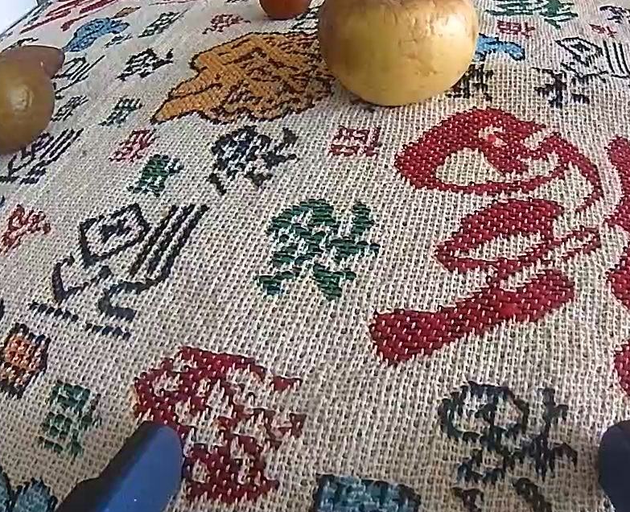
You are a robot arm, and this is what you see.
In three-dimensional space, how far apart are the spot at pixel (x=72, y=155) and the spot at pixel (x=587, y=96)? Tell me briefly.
About 233 millimeters, straight-line.
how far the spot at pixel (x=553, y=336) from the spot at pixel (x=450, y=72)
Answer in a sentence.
That's roughly 109 millimeters.
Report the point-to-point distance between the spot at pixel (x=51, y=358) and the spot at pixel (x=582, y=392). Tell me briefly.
Close to 154 millimeters.
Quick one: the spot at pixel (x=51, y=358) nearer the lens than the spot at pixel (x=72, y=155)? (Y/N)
Y
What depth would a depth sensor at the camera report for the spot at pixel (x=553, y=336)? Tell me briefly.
121 millimeters, roughly.
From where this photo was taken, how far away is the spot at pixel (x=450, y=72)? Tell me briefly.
Somewhere near 177 millimeters.
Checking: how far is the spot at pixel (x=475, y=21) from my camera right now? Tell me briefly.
Estimated at 174 millimeters.
